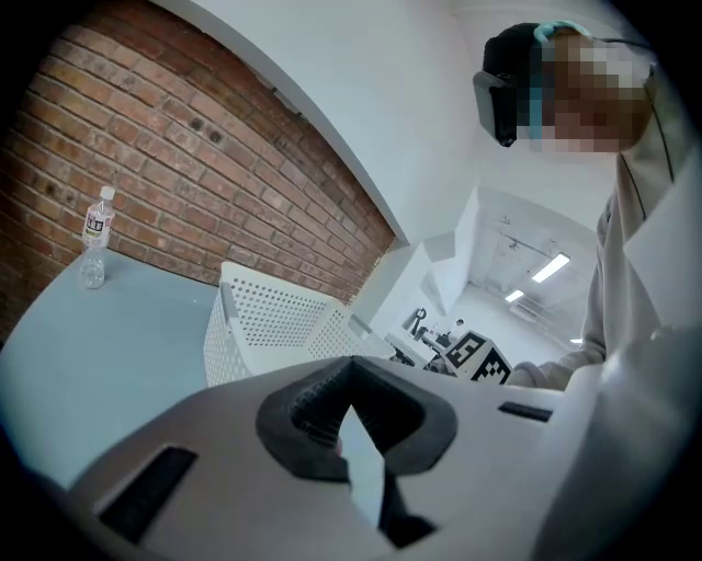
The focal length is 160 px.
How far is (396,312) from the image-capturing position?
1.310 metres

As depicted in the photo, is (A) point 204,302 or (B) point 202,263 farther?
(B) point 202,263

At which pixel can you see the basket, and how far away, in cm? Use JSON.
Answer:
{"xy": [274, 323], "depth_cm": 40.8}

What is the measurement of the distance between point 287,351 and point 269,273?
13.80 inches

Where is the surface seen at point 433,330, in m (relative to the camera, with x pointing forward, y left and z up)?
(3.688, -2.019, -1.297)

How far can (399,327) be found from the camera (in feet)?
7.370

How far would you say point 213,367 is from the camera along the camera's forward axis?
0.208 meters

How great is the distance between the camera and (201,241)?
0.432 metres

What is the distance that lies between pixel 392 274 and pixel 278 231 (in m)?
0.770

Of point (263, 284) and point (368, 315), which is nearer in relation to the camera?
point (263, 284)

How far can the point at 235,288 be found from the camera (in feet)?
0.984

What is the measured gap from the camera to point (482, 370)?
5.86 inches

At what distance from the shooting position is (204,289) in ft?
1.526

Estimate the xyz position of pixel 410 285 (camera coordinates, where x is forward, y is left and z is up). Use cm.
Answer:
(126.6, -47.4, -6.5)

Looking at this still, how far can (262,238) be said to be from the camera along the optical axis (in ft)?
1.901

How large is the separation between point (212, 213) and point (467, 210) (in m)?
1.426

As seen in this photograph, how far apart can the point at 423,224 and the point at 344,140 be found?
80.6cm

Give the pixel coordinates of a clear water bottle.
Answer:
(97, 237)

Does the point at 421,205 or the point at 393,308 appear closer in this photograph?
the point at 421,205
